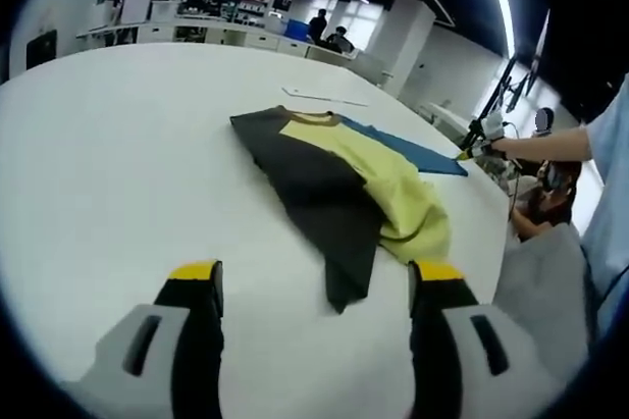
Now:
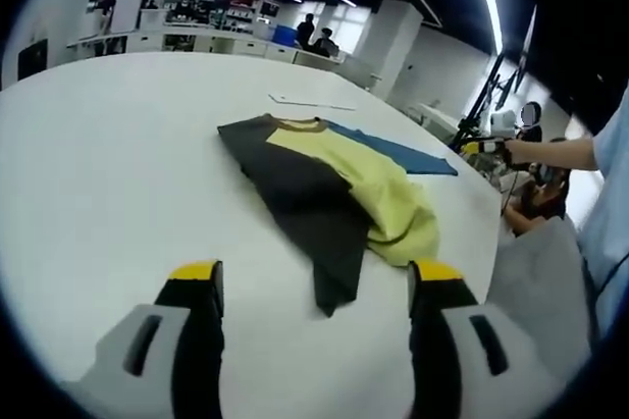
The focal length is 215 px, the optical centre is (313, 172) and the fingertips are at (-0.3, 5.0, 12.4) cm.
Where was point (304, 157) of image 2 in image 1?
[318, 150]
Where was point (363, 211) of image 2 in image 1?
[377, 207]
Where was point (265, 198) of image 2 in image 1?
[278, 190]
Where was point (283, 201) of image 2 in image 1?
[298, 193]
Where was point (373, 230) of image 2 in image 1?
[386, 227]
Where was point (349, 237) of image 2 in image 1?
[363, 234]
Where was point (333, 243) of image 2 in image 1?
[346, 238]
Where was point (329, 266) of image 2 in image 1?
[343, 262]
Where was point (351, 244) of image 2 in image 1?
[364, 240]
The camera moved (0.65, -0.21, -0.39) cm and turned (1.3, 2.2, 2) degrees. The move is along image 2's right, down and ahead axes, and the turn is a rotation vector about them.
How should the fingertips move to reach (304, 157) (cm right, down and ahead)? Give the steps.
In image 1: (318, 150)
Lens distortion: small
Without the rotation = (318, 150) rotated by (-1.3, -2.2, -2) degrees = (309, 155)
Shift in x = 309 − 304 = 5 px, too small to triangulate
Estimated depth ≈ 25.4 cm
Right of the camera = (x − centre x) × depth / focal length = (304 − 313) × 25.4 / 215 = -1.1 cm
Down from the camera = (y − centre y) × depth / focal length = (157 − 172) × 25.4 / 215 = -1.8 cm
Offset = (right, down, depth) − fingertips = (-1.1, -1.8, 25.4) − (-0.3, 5.0, 12.4) = (-0.8, -6.8, 13.0) cm
If I closed now, would that point be between the fingertips? no
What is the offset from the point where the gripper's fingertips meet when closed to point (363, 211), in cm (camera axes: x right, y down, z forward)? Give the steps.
In image 1: (377, 207)
Lens distortion: small
Without the rotation = (377, 207) rotated by (-1.3, -2.2, -2) degrees = (370, 210)
Shift in x = 370 − 363 = 7 px, too small to triangulate
Estimated depth ≈ 24.2 cm
Right of the camera ≈ 5.8 cm
Down from the camera ≈ 4.5 cm
Offset = (right, down, depth) − fingertips = (5.8, 4.5, 24.2) − (-0.3, 5.0, 12.4) = (6.1, -0.5, 11.8) cm
If I closed now, would that point be between the fingertips? no
